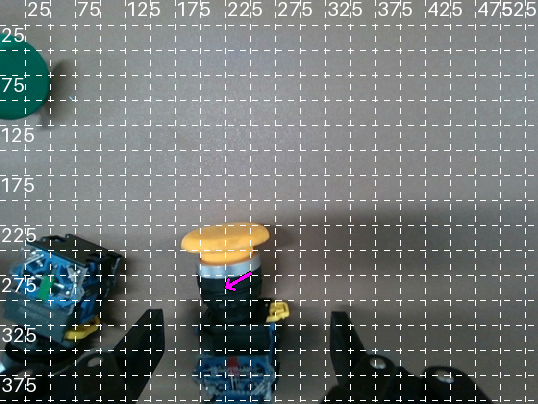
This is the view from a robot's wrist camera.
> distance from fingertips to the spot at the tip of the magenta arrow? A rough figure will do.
4 centimeters
